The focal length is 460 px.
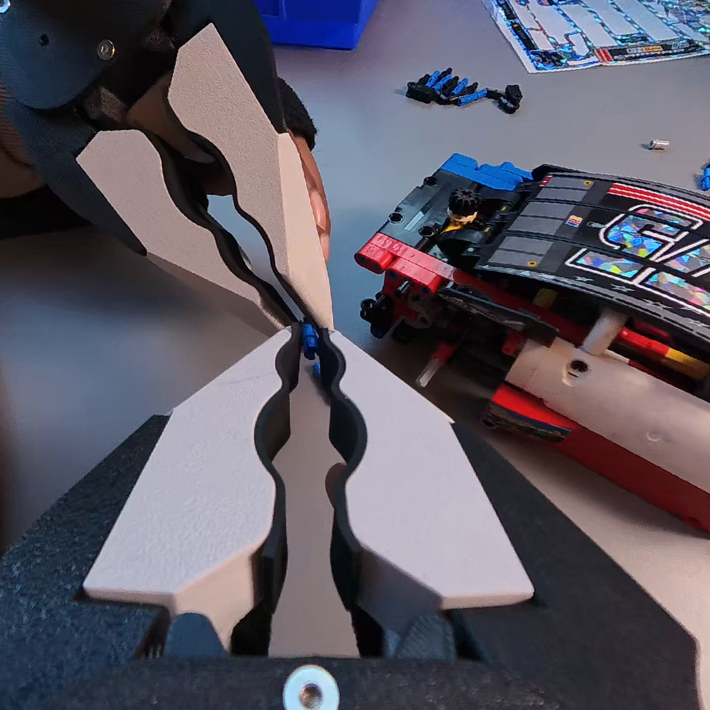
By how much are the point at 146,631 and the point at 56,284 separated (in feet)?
0.836

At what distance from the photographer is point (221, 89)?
0.473 feet

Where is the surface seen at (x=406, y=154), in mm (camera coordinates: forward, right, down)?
(325, 33, -135)

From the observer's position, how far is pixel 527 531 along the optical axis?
0.074 metres

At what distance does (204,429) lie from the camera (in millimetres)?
90

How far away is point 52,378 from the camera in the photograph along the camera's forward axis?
0.216m

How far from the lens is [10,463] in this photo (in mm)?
191

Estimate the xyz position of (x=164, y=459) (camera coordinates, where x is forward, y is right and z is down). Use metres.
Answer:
(0.081, -0.035, 0.019)

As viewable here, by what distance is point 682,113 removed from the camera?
0.356m

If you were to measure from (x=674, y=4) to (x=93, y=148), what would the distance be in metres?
0.538

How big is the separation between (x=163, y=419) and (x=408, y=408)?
0.051m

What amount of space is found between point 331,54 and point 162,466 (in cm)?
42.6

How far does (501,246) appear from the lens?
18.9 centimetres

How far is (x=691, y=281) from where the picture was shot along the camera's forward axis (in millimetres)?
166

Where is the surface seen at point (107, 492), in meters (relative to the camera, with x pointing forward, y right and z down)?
(0.074, -0.042, 0.023)

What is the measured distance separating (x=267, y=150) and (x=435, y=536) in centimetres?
12.3

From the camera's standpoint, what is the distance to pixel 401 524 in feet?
0.240
